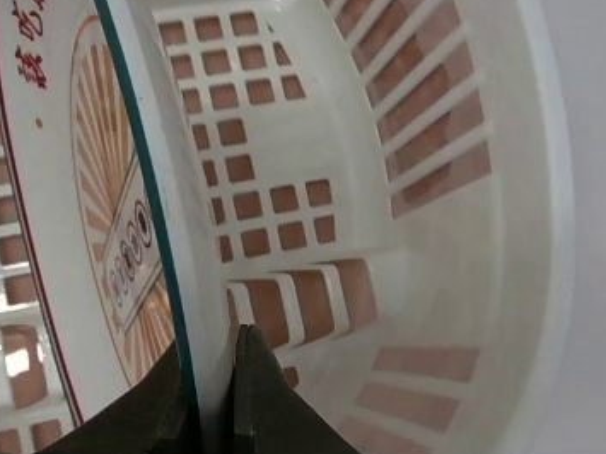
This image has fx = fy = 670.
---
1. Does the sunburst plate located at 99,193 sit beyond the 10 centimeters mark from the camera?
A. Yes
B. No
A
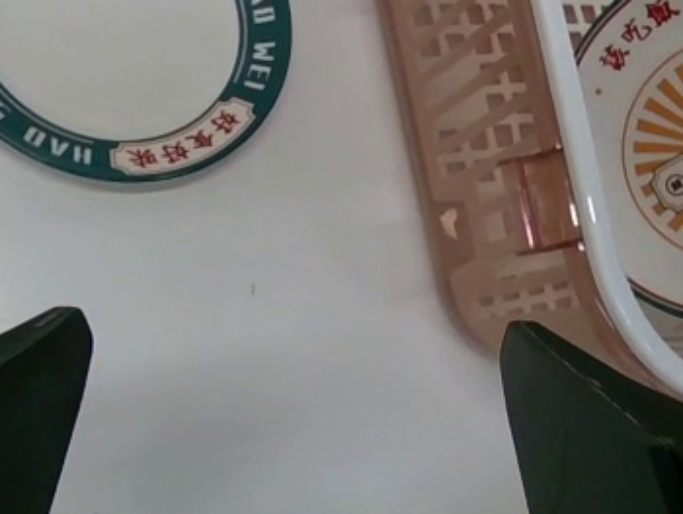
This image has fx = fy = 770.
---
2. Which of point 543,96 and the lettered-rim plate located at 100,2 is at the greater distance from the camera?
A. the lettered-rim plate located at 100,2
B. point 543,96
A
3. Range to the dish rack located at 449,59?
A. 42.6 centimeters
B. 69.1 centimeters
A
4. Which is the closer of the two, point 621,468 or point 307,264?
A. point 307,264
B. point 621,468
B
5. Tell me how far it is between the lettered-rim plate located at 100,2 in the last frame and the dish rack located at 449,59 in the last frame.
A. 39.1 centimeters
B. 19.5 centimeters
B
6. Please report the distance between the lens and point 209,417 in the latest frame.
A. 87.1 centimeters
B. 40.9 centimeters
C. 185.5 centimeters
B
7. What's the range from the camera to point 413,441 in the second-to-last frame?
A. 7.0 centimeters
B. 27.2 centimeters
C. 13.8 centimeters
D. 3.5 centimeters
B
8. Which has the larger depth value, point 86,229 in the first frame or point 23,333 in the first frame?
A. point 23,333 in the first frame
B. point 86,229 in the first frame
A
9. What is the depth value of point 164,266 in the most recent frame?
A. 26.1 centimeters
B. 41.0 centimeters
B
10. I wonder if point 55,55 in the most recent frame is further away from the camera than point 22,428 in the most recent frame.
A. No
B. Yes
B
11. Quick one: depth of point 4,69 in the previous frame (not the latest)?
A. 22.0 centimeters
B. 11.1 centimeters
A
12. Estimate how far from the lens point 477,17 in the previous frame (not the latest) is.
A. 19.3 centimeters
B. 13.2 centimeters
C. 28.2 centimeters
C
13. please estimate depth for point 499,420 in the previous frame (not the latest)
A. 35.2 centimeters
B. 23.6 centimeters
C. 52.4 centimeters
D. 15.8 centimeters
B
